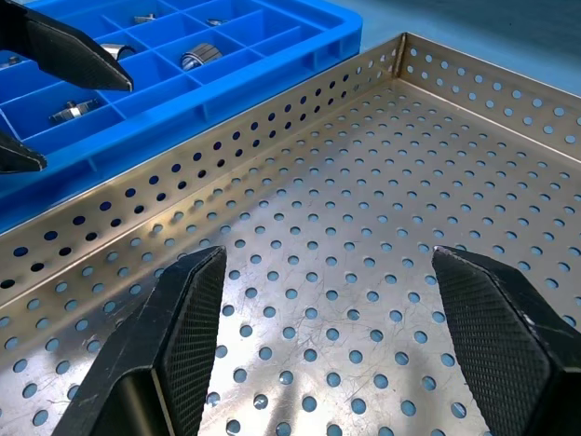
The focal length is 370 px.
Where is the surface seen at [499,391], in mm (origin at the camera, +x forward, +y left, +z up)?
(70, -40, -34)

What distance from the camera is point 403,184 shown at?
0.246 metres

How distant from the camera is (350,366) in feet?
0.562

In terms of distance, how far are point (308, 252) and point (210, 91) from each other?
0.372ft

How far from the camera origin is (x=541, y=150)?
267 millimetres

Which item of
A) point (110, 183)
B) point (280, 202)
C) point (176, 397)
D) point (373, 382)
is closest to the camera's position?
point (176, 397)

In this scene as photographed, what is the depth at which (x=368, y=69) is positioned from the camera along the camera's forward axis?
0.298 meters

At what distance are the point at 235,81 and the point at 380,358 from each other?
7.07 inches

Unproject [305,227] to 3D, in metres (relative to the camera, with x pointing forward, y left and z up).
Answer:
(0.224, -0.010, -0.006)

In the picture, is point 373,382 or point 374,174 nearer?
point 373,382

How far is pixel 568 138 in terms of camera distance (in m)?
0.256

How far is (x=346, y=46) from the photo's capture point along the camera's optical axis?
27.5 cm

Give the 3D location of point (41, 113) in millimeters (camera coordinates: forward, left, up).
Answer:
(257, 179, 75)

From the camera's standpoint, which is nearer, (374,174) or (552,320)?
(552,320)

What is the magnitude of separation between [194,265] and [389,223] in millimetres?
166

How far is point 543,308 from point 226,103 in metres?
0.206

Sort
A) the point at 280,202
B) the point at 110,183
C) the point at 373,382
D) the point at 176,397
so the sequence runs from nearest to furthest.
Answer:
the point at 176,397 < the point at 373,382 < the point at 110,183 < the point at 280,202

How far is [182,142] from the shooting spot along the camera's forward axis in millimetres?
225

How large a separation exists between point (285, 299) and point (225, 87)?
13.3cm

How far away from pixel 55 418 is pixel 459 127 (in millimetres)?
313

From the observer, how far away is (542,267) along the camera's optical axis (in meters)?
0.203

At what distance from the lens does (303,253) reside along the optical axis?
0.212 meters

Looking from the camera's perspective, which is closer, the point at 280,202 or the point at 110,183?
the point at 110,183
